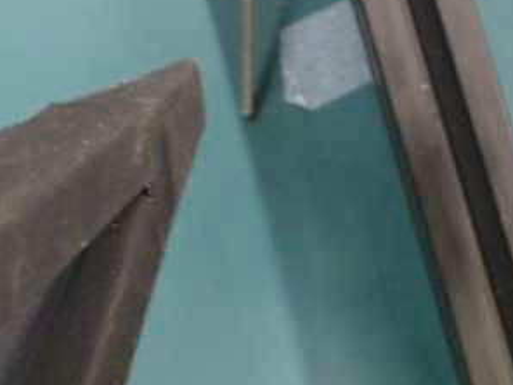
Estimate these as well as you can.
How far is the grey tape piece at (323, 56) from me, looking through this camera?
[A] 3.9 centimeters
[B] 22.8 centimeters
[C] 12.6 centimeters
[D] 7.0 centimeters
B
